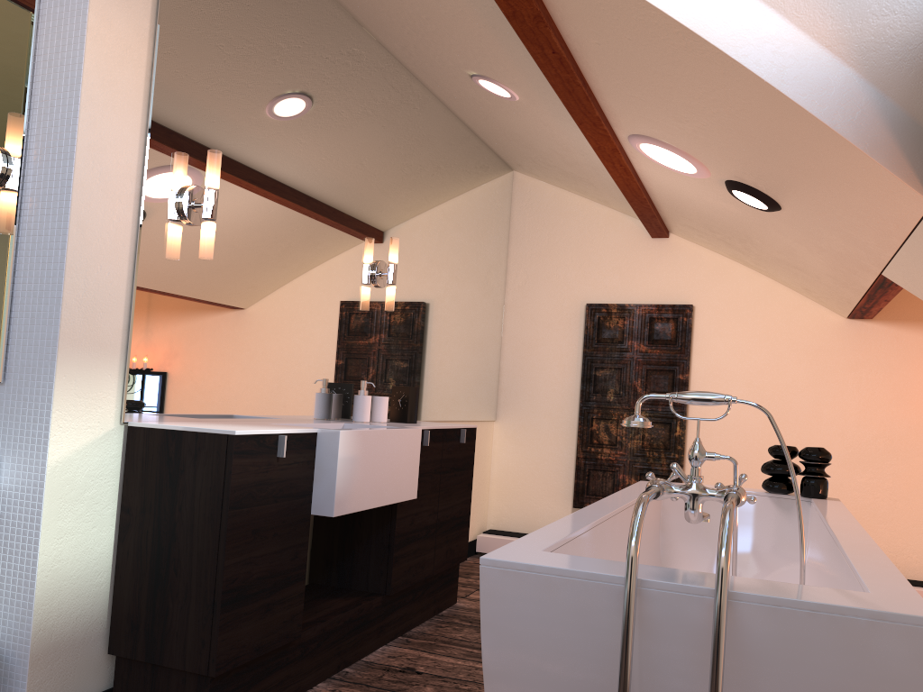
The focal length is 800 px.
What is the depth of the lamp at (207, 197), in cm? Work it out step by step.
Endpoints: (210, 149), (200, 258)
Actual size ≈ 33.3 cm
Size in the image = sqrt((210 - 200)^2 + (258 - 149)^2) = 109 px
Depth = focal length * actual size / size in the image = 800 * 33.3 / 109 = 244.4 cm
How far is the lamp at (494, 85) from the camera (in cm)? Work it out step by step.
Endpoints: (471, 75), (517, 99)
Actual size ≈ 22.2 cm
Size in the image = sqrt((517 - 471)^2 + (99 - 75)^2) = 52 px
Depth = focal length * actual size / size in the image = 800 * 22.2 / 52 = 341.5 cm
